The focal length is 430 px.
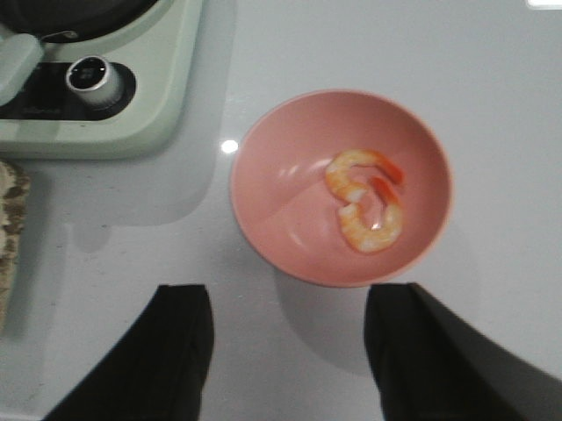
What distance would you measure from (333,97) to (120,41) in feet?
0.556

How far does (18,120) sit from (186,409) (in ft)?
0.961

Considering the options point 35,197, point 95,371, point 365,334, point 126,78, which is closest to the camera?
point 95,371

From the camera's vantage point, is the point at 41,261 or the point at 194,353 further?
the point at 41,261

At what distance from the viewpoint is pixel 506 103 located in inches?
13.31

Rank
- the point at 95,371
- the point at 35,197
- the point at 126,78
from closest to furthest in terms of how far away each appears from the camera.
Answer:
the point at 95,371, the point at 126,78, the point at 35,197

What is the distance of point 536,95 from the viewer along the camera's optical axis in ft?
1.108

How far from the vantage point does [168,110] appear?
12.19 inches

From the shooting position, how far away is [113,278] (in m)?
0.320

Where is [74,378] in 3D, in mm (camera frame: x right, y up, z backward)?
(-138, -120, -295)

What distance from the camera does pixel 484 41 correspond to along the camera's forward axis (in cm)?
36.5

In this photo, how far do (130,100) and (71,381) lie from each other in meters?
0.196

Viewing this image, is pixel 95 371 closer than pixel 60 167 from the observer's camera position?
Yes

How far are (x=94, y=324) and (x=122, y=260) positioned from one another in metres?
0.048

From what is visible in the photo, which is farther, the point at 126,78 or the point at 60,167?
the point at 60,167

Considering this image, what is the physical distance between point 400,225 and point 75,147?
233mm

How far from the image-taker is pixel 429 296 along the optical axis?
102mm

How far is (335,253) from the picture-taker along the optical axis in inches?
11.79

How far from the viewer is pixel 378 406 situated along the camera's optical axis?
0.870 feet

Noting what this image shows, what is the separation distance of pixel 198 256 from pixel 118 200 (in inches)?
3.32

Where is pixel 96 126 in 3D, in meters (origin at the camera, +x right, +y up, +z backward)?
(-0.126, 0.051, -0.302)

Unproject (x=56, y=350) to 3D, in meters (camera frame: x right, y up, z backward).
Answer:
(-0.154, -0.104, -0.303)

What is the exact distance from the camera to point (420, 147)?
284mm
